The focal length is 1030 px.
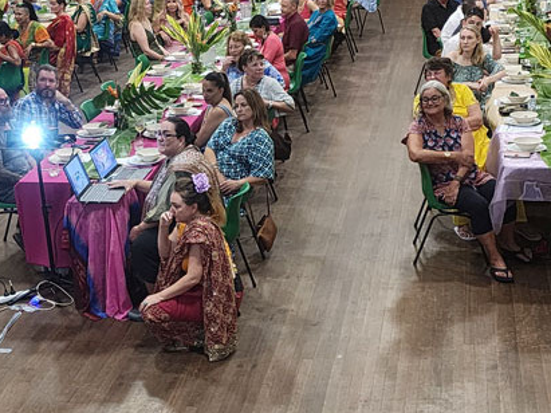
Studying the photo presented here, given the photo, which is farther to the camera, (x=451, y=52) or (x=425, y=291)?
(x=451, y=52)

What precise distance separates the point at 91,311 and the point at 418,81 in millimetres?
6344

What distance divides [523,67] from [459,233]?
6.78 ft

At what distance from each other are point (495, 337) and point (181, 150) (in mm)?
1922

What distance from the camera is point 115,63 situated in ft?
41.4

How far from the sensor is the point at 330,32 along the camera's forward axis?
10.2 meters

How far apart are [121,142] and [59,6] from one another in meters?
4.52

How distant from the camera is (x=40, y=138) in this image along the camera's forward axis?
6.07m

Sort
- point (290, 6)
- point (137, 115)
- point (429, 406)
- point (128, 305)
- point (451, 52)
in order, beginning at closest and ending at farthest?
point (429, 406) → point (128, 305) → point (137, 115) → point (451, 52) → point (290, 6)

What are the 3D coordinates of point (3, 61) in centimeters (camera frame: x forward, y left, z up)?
(884, 237, 127)

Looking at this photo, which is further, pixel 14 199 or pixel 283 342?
pixel 14 199

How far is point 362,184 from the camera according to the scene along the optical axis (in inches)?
309

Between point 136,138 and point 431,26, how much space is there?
471cm

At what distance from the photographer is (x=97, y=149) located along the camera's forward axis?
222 inches

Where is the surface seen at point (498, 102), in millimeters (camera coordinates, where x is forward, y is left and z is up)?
(6922, -1450, 676)

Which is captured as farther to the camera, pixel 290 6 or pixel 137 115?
pixel 290 6

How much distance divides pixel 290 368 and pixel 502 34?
17.3 feet

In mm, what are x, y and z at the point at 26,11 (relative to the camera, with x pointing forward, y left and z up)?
(9343, 2285, 1785)

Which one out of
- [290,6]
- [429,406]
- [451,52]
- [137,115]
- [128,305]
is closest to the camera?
[429,406]

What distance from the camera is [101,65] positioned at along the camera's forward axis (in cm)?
1260

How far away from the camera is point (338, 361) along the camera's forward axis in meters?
5.09

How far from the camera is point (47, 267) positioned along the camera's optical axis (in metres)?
6.01

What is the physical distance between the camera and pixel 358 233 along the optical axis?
268 inches
